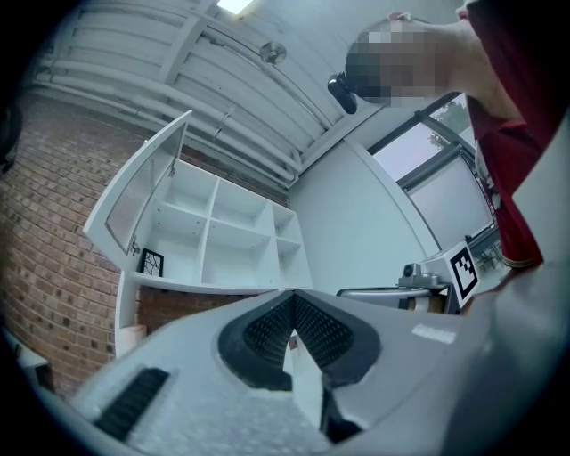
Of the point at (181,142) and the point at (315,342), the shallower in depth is the point at (315,342).
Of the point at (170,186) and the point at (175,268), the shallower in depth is the point at (175,268).
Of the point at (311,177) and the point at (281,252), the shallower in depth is the point at (281,252).
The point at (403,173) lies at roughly 1.057 m from the camera.
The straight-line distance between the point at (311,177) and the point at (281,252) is 1.071 m.
